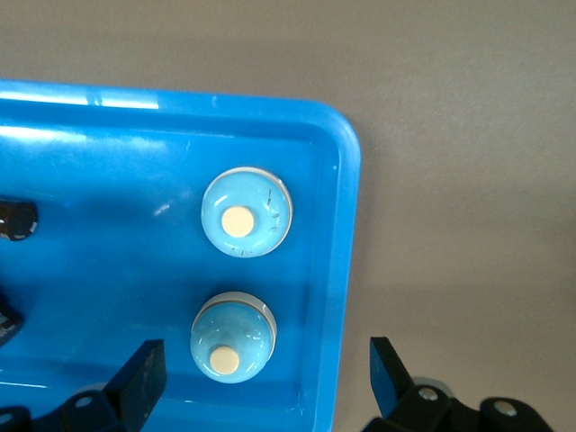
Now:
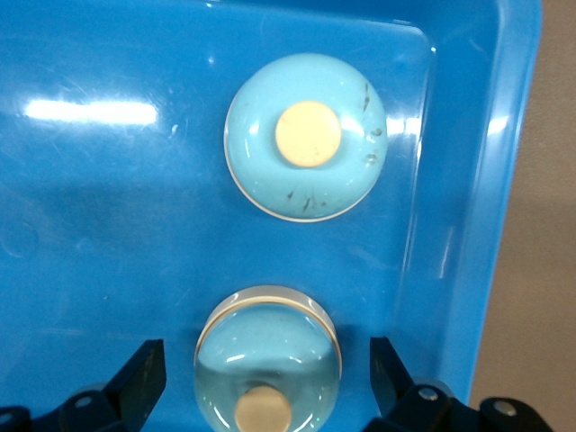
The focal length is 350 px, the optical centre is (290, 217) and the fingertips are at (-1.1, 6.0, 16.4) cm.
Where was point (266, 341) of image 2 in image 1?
[227, 323]
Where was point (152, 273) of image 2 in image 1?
[166, 285]
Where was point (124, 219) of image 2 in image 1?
[149, 255]
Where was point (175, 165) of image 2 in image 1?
[176, 224]
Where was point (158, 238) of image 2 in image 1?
[169, 266]
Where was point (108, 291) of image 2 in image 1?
[141, 296]
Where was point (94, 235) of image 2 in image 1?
[131, 265]
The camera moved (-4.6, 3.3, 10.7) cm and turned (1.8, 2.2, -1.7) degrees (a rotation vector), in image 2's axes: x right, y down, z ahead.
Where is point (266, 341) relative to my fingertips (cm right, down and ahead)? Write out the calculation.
In image 1: (227, 323)
Lens distortion: small
Corrected for the turn = (227, 323) rotated by (-1.8, -2.2, 1.7) degrees = (209, 334)
Disparity in x = 209 - 266 = -57 px
Pixels from centre = 209 - 290 = -81 px
Depth = (focal length * move right - pixels from centre * move ahead) / disparity = (350 * (-4.6) - (-81) * 10.7) / (-57) = (-1610 - (-866.7)) / (-57) = -743.3 / (-57) = 13.0 cm
Right of the camera = (x - centre x) * depth / focal length = (266 - 290) * 13.0 / 350 = -0.9 cm
Down from the camera = (y - centre y) * depth / focal length = (341 - 217) * 13.0 / 350 = 4.6 cm
Offset = (right, down, depth) - fingertips = (-0.9, 4.6, 13.0) - (-1.1, 6.0, 16.4) = (0.2, -1.4, -3.4) cm
Between the fingers? maybe
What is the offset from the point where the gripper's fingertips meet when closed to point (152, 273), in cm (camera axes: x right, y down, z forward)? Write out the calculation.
In image 1: (166, 285)
Lens distortion: small
Corrected for the turn = (166, 285) rotated by (-1.8, -2.2, 1.7) degrees = (148, 294)
Disparity in y = 294 - 273 = 21 px
Pixels from centre = 294 - 217 = 77 px
Depth = (focal length * move down - pixels from centre * move ahead) / disparity = (350 * 3.3 - 77 * 10.7) / 21 = (1155 - 823.9) / 21 = 331.1 / 21 = 15.8 cm
Right of the camera = (x - centre x) * depth / focal length = (152 - 290) * 15.8 / 350 = -6.2 cm
Down from the camera = (y - centre y) * depth / focal length = (273 - 217) * 15.8 / 350 = 2.5 cm
Offset = (right, down, depth) - fingertips = (-6.2, 2.5, 15.8) - (-1.1, 6.0, 16.4) = (-5.1, -3.5, -0.6) cm
Between the fingers? no
